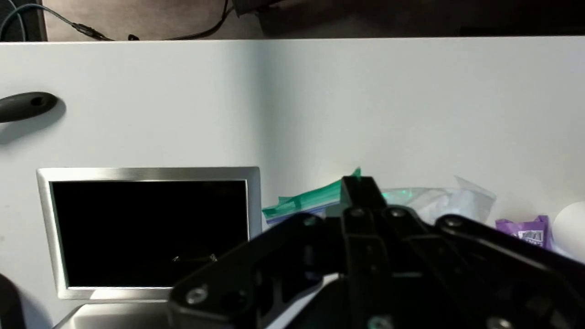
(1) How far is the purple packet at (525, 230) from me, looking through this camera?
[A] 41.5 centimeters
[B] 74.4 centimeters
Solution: A
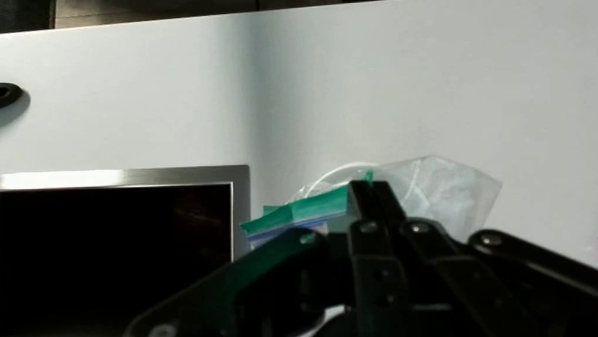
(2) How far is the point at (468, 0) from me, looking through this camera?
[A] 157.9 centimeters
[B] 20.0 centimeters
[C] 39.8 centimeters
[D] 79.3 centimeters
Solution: C
